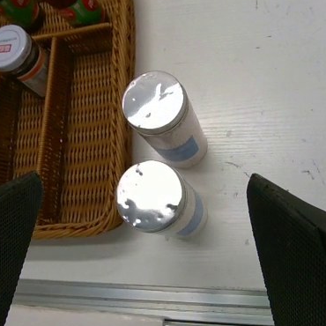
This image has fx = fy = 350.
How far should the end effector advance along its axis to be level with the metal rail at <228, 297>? 2.7 cm
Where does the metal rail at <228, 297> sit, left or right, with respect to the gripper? right
